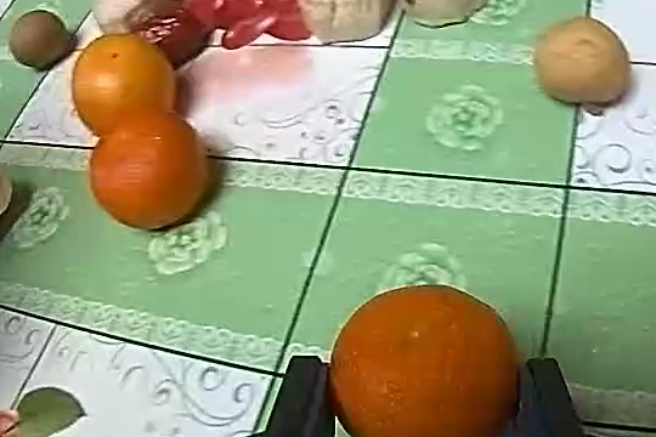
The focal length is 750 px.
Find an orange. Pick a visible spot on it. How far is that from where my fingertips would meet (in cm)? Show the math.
Where the fingertips would meet: pixel (424, 393), depth ≈ 12.9 cm
Orange: pixel (427, 379), depth ≈ 11.2 cm
Ahead = object depth - fingertip depth = 11.2 - 12.9 = -1.7 cm
Right of the fingertips ≈ 0.0 cm
Down from the fingertips ≈ -0.7 cm
Total distance = √(ahead² + right² + down²) = √((-1.7)² + 0.0² + (-0.7)²) = 1.8 cm
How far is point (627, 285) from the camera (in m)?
0.16
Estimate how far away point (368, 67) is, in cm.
22.2
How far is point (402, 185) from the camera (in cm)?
19.2
